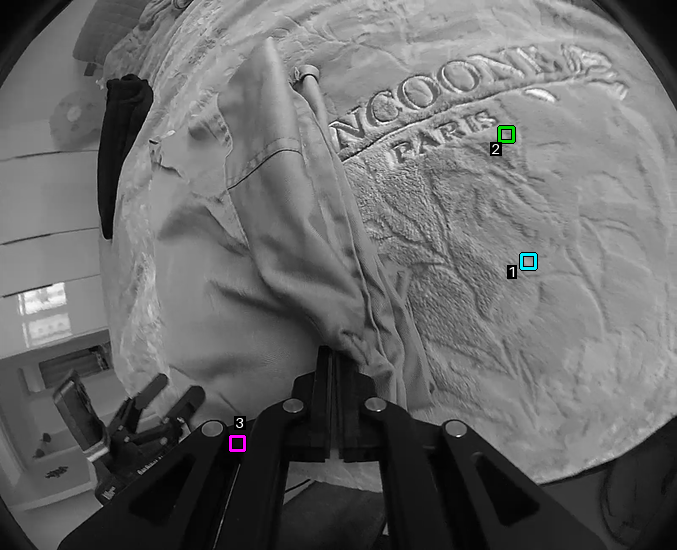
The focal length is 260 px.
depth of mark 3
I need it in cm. 6.5 cm.
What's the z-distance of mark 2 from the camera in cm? 8.8 cm.
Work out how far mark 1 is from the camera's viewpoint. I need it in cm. 8.9 cm.
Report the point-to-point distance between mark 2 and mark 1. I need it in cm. 6.2 cm.
